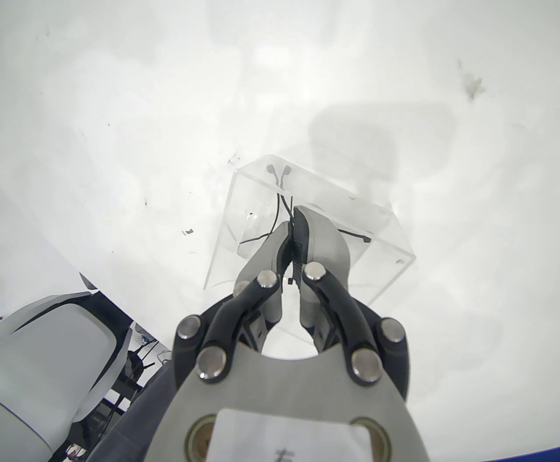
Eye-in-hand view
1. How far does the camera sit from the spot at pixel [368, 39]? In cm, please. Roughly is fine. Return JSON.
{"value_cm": 9}
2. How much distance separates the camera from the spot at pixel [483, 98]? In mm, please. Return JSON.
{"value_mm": 87}
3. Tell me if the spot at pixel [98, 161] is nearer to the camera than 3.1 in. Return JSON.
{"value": false}
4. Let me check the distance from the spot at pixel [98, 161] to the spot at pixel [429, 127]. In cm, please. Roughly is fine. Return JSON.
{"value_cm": 23}
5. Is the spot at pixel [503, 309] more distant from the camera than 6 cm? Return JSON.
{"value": true}
